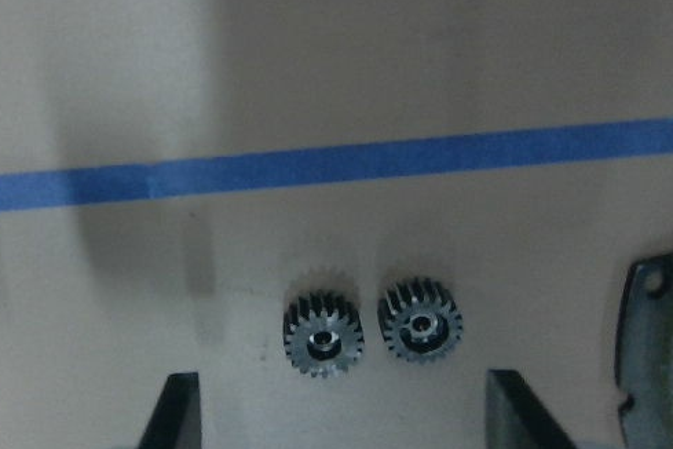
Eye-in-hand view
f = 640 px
How far should the fingers shift up or down, in the wrist frame, to be in line with the gear at [322, 327]?
Seen from the wrist camera, the gear at [322, 327] sits off the gripper axis vertically, at 1.5 cm up.
State the lateral offset of the gear at [322, 327] with respect to the gripper tips.
The sideways correction needed to align the end effector with the gear at [322, 327] is 0.4 cm to the left.
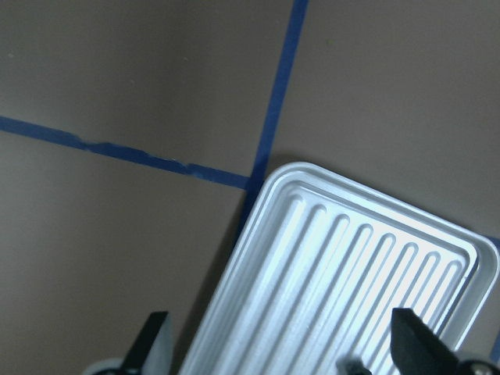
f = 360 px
State the lateral offset of the ribbed silver tray at [332, 253] with respect to the gripper tips.
The sideways correction needed to align the end effector with the ribbed silver tray at [332, 253] is 5.1 cm to the right.
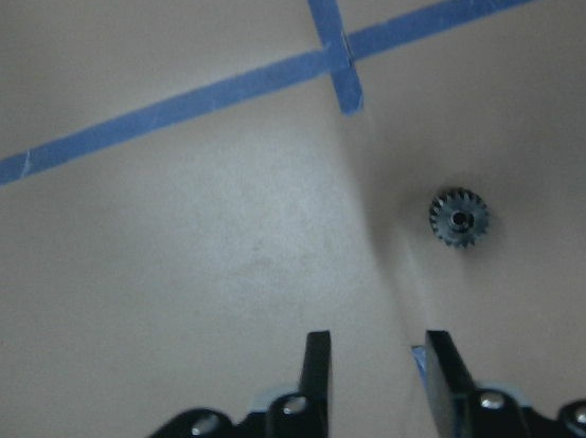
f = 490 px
State the lateral offset of the gear at [458, 213] with respect to the gripper tips.
The sideways correction needed to align the end effector with the gear at [458, 213] is 3.3 cm to the right.
